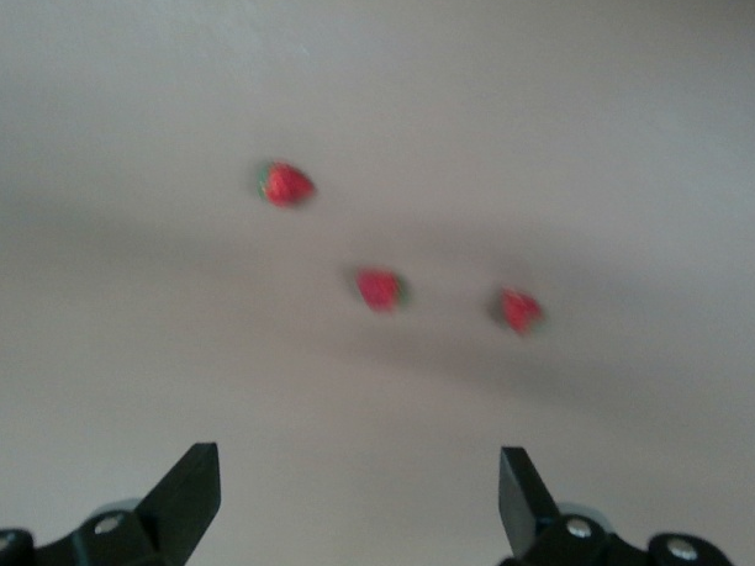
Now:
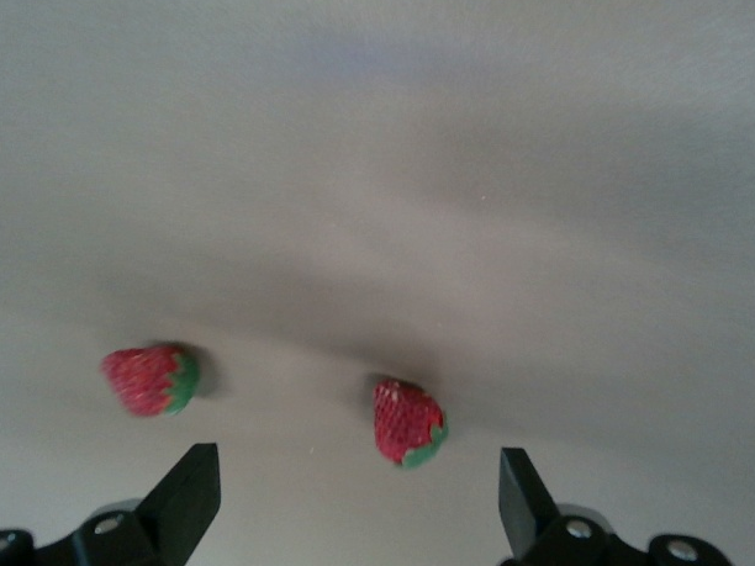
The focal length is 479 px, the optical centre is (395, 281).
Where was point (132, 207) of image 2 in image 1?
[382, 188]
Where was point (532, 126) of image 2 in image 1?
[591, 154]
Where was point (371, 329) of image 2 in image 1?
[502, 259]
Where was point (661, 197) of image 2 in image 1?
[646, 189]
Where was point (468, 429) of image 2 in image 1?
[547, 320]
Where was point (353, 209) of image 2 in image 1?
[503, 192]
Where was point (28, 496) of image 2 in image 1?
[242, 392]
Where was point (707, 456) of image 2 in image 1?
[669, 330]
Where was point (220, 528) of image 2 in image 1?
[378, 407]
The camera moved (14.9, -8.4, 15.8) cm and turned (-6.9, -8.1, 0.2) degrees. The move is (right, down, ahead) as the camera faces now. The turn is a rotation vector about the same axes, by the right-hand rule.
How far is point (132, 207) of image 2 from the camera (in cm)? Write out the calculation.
Same point in image 1: (382, 188)
Lens distortion: small
Corrected for the turn = (382, 188) rotated by (6.9, 8.1, -0.2) degrees = (450, 125)
Parallax in x = 450 − 132 = 318 px
Pixels from centre = 450 − 395 = 55 px
Depth = (focal length × move right − pixels from centre × move ahead) ÷ parallax = (479 × 14.9 − 55 × 15.8) ÷ 318 = (7137.1 − 869) ÷ 318 = 6268.1 ÷ 318 = 19.7 cm
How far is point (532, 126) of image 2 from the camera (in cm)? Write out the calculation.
Same point in image 1: (591, 154)
Lens distortion: small
Corrected for the turn = (591, 154) rotated by (6.9, 8.1, -0.2) degrees = (686, 77)
Parallax in x = 686 − 532 = 154 px
Pixels from centre = 686 − 395 = 291 px
Depth = (focal length × move right − pixels from centre × move ahead) ÷ parallax = (479 × 14.9 − 291 × 15.8) ÷ 154 = (7137.1 − 4597.8) ÷ 154 = 2539.3 ÷ 154 = 16.5 cm
